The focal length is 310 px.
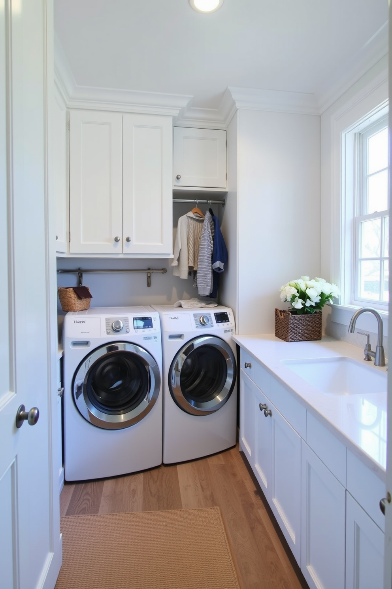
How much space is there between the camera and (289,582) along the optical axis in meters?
1.29

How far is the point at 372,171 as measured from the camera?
184 centimetres

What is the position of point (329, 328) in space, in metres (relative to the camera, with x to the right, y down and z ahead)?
(0.93, 0.24, 2.15)

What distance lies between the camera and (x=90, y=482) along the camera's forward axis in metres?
1.92

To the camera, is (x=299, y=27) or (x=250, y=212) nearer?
(x=299, y=27)

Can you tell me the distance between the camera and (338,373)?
64.4 inches

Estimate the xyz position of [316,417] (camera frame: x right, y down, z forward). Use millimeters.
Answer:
(413, 421, 1057)

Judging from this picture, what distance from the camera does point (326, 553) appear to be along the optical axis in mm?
1028

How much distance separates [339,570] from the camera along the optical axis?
3.12 ft

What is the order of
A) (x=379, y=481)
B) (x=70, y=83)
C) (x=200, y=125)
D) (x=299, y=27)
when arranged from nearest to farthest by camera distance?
(x=379, y=481) → (x=299, y=27) → (x=70, y=83) → (x=200, y=125)

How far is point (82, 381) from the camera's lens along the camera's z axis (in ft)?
6.02

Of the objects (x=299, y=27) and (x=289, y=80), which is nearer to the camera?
(x=299, y=27)

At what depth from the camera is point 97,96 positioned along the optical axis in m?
2.05

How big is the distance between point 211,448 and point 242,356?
2.20 feet

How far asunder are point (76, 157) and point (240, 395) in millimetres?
1955

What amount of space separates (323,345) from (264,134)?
1.47 m

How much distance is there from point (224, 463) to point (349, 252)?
162 centimetres

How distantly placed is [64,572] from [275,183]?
2422mm

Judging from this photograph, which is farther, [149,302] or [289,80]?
[149,302]

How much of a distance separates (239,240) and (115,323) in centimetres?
99

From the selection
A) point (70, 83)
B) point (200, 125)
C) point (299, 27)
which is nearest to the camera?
point (299, 27)

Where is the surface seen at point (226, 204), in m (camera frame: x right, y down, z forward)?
(0.24, -0.72, 2.46)

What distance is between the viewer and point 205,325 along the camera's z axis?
6.73 feet
